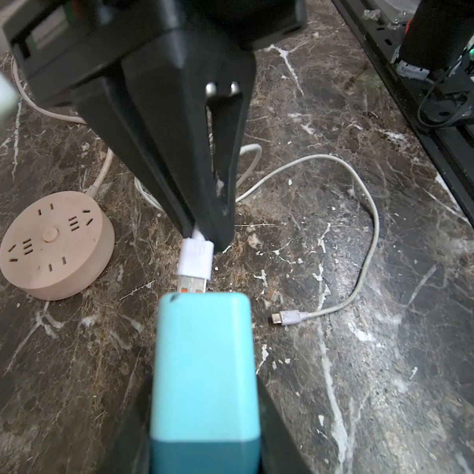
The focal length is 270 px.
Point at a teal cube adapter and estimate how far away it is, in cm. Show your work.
Location: (205, 360)
Endpoints: (153, 375), (256, 375)
Size in pixels = 256 − 153 = 103 px
Real size ≈ 2.6 cm
Depth = focal length × real size / size in pixels = 270 × 2.6 / 103 = 6.8 cm
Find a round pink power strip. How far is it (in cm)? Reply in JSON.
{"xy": [57, 244], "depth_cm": 24.5}
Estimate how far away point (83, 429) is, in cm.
19.6
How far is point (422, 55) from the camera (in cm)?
30.2
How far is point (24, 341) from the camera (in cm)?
23.5
